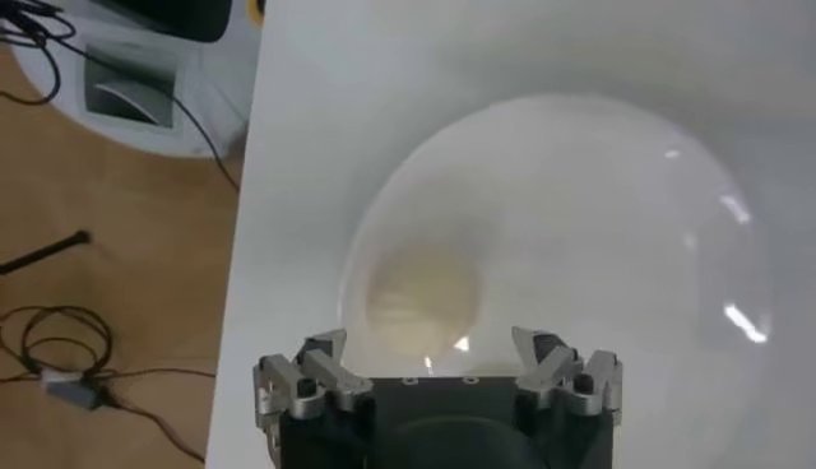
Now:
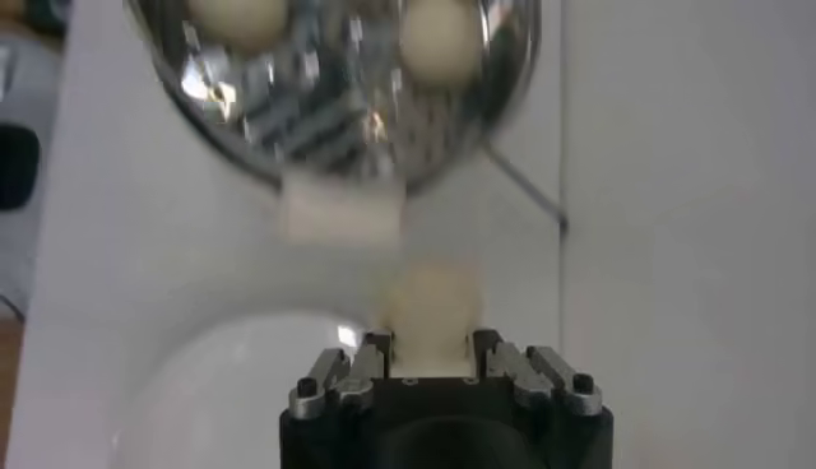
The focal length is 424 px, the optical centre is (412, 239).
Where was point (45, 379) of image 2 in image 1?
[275, 154]
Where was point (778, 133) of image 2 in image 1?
out of view
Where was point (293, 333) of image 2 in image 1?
[591, 139]
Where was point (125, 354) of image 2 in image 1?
[365, 138]
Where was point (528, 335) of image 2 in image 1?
out of view
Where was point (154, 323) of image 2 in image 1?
[403, 100]
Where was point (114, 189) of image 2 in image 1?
out of view
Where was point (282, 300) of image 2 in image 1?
[575, 91]
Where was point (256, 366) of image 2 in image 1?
[532, 181]
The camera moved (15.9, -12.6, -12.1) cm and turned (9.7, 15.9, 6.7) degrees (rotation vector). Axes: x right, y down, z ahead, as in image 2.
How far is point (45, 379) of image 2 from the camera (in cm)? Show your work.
In image 1: (275, 154)
Lens distortion: small
With the camera's turn undone = (275, 154) rotated by (-9.7, -15.9, -6.7) degrees = (126, 246)
Parallax in y = 246 - 379 = -133 px
Pixels from centre = 246 - 239 = 7 px
Depth = (focal length × move down - pixels from centre × move ahead) / parallax = (424 × (-12.6) - 7 × (-12.1)) / (-133) = (-5342.4 - (-84.7)) / (-133) = -5257.7 / (-133) = 39.5 cm
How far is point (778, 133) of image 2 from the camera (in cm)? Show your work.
In image 1: out of view, so can't triangulate
Estimated depth ≈ 33.3 cm
